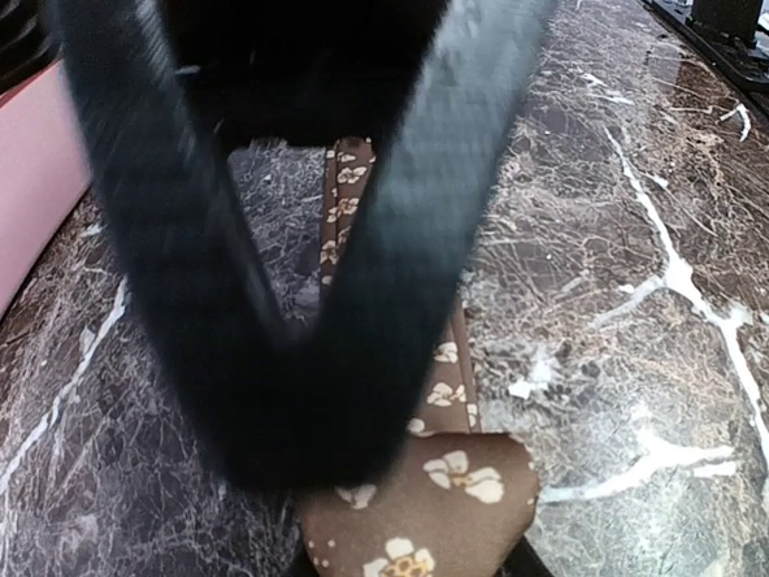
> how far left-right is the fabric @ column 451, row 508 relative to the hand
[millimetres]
right by 5
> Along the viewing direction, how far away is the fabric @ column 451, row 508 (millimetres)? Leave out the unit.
62
